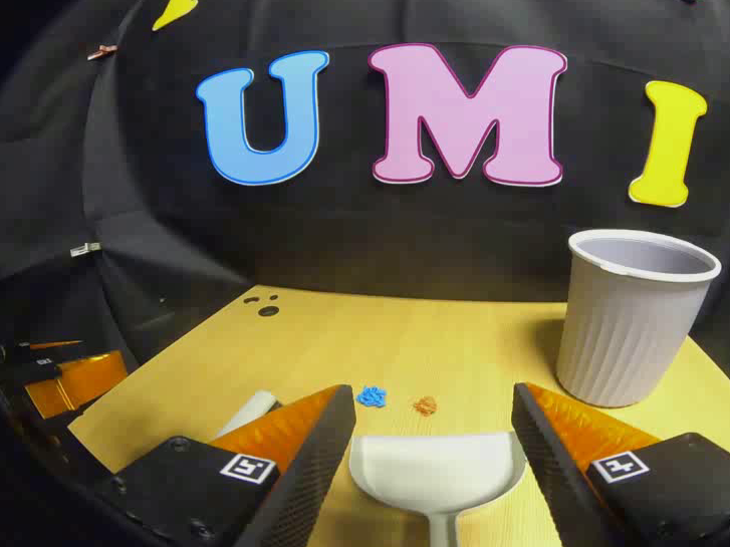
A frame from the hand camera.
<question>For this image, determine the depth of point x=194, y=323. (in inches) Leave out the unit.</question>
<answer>27.7</answer>
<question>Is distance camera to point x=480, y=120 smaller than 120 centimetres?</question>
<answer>yes</answer>
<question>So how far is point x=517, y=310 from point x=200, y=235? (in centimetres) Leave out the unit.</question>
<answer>77.6</answer>
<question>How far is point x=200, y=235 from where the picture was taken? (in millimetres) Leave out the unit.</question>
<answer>718</answer>
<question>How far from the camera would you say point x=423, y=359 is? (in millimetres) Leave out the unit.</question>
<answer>526</answer>
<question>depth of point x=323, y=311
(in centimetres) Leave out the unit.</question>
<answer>69.0</answer>
